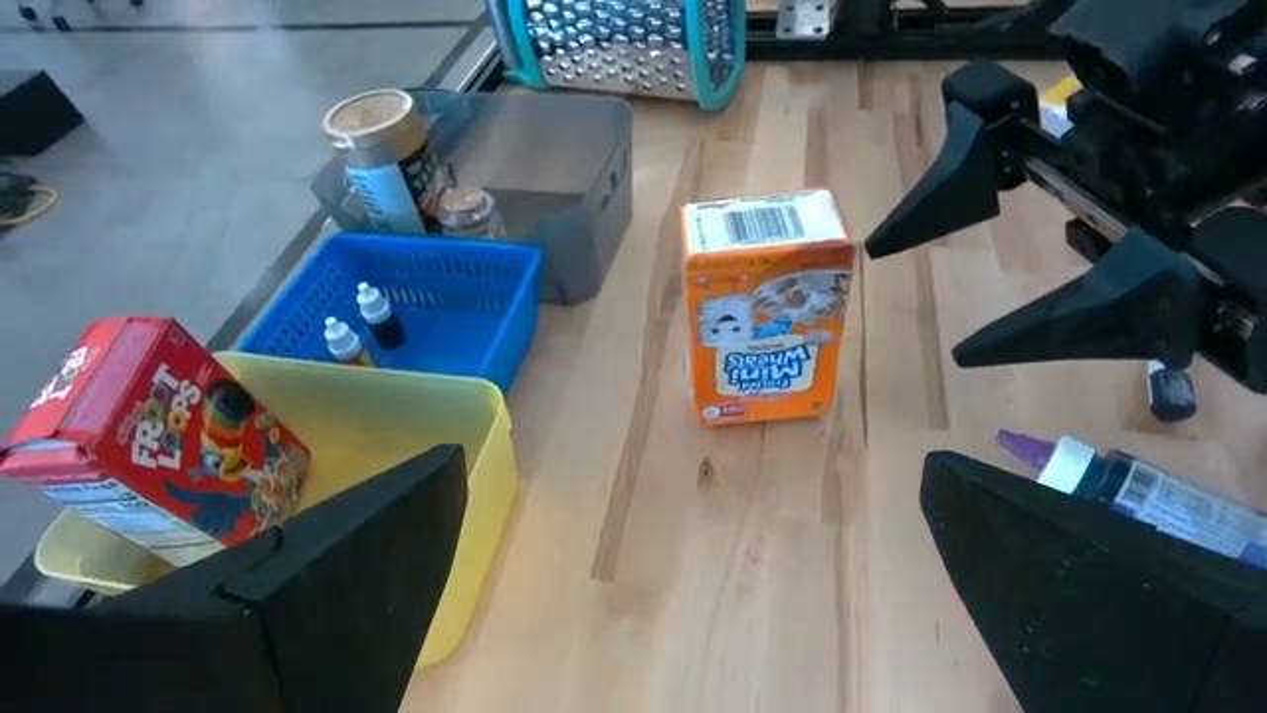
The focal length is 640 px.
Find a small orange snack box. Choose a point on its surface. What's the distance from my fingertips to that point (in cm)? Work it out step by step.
Where the fingertips would meet: at (698, 474), depth ≈ 11.0 cm
Small orange snack box: at (767, 248), depth ≈ 26.7 cm
Forward = object depth − fingertip depth = 26.7 − 11.0 = 15.7 cm
Right of the fingertips ≈ 4.3 cm
Down from the fingertips ≈ -6.6 cm
Straight-line distance = √(forward² + right² + down²) = √(15.7² + 4.3² + (-6.6)²) = 17.6 cm
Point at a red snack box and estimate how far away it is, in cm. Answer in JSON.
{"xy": [147, 442], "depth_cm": 26.3}
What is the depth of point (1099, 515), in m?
0.08
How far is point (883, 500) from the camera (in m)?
0.33
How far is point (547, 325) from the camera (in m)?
0.43
